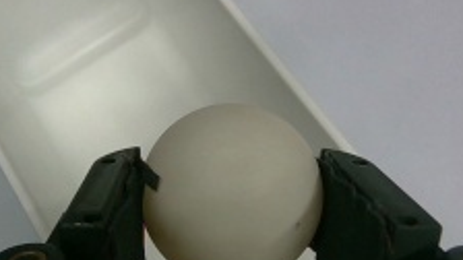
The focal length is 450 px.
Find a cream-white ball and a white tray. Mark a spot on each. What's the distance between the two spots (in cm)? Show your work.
Cream-white ball: pixel (232, 209), depth: about 9.1 cm
White tray: pixel (98, 44), depth: about 26.0 cm
Offset across the image: about 10.1 cm
Depth offset = 26.0 - 9.1 = 16.9 cm
Total distance = sqrt(offset across the image^2 + depth offset^2) = sqrt(10.1^2 + 16.9^2) = 19.7 cm
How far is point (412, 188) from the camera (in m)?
0.220
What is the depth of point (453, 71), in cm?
23.4
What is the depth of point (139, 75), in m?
0.252
